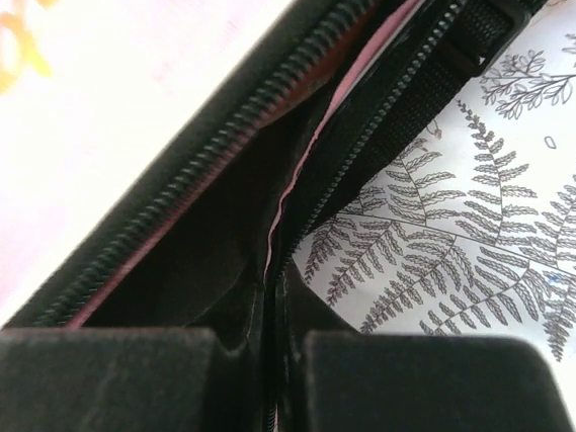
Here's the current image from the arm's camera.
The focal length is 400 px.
The extra depth of the spot at pixel (495,162) over the spot at pixel (426,17) is 4.5 cm.
The distance between the camera and the spot at pixel (275,281) comes out to 11.2 cm.
Of the spot at pixel (299,251) and the spot at pixel (208,315), nearest the camera position is the spot at pixel (208,315).
Measured point to point, the spot at pixel (303,15) and the spot at pixel (208,315) are 6.7 cm apart.
Seen from the camera, the spot at pixel (568,109) lies at a depth of 14.0 cm.
The actual distance between the spot at pixel (299,251) and the spot at pixel (568,109) is close to 11.2 cm.
